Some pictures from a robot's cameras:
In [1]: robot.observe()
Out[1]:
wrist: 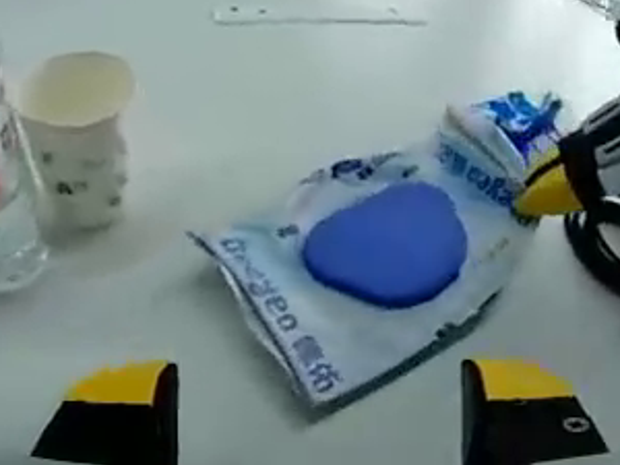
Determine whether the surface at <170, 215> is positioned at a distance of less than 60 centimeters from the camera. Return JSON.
{"answer": true}
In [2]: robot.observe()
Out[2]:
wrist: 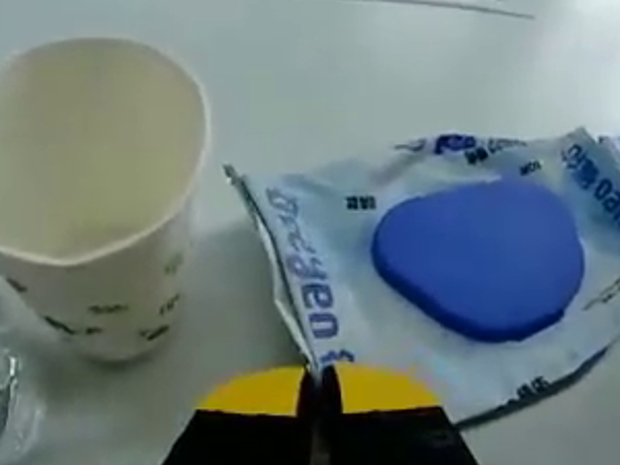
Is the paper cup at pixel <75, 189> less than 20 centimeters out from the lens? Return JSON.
{"answer": true}
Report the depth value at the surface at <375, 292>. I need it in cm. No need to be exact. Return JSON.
{"answer_cm": 15}
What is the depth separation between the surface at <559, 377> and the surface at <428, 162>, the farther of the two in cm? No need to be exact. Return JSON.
{"answer_cm": 7}
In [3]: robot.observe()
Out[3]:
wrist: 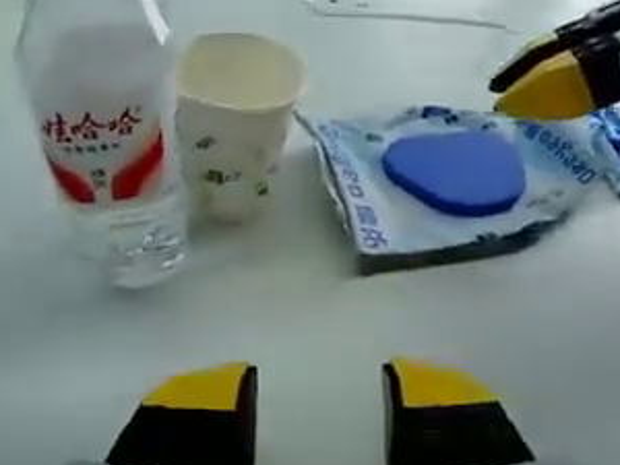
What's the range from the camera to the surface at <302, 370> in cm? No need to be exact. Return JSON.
{"answer_cm": 18}
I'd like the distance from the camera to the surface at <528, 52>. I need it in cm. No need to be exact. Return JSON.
{"answer_cm": 19}
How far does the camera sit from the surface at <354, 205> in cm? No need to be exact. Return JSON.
{"answer_cm": 23}
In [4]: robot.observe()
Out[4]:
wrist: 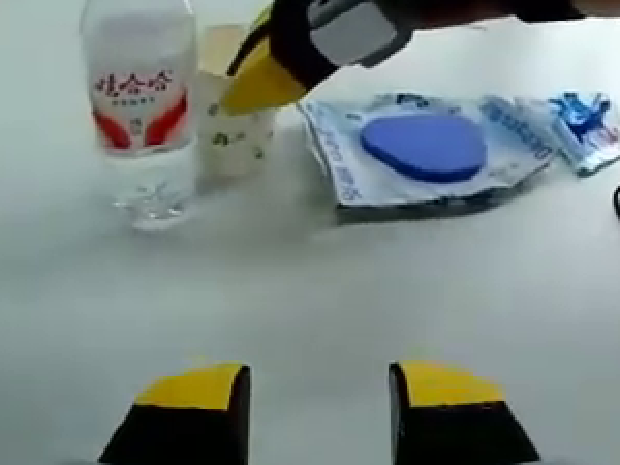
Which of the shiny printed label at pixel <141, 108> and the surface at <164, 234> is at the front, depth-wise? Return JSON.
{"answer": "shiny printed label at pixel <141, 108>"}
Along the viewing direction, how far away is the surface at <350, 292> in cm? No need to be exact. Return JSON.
{"answer_cm": 23}
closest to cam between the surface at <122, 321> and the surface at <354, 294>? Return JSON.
{"answer": "surface at <122, 321>"}
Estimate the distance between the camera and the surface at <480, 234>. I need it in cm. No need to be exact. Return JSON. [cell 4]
{"answer_cm": 27}
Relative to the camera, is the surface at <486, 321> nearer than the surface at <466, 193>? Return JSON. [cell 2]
{"answer": true}
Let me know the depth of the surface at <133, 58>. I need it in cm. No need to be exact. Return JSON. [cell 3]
{"answer_cm": 11}
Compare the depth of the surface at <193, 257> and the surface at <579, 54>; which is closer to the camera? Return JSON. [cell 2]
{"answer": "surface at <193, 257>"}
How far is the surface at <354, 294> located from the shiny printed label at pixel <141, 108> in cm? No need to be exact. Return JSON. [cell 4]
{"answer_cm": 14}
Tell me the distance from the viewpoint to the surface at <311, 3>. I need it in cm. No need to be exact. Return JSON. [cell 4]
{"answer_cm": 17}
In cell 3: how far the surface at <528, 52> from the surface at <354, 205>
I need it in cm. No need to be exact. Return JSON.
{"answer_cm": 12}
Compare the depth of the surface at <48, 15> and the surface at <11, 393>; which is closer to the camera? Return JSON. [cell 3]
{"answer": "surface at <48, 15>"}
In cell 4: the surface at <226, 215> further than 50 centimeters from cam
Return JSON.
{"answer": false}
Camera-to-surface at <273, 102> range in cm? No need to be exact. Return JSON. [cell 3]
{"answer_cm": 20}
